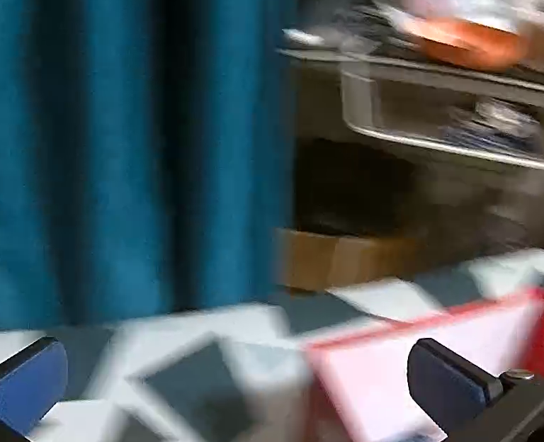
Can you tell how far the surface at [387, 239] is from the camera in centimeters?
102.9 cm

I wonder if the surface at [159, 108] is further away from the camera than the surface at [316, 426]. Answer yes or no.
yes

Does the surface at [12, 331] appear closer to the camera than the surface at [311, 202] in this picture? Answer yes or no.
yes

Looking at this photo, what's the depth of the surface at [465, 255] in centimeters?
113.5 cm

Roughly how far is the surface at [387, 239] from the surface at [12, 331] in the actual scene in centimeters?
71.9 cm

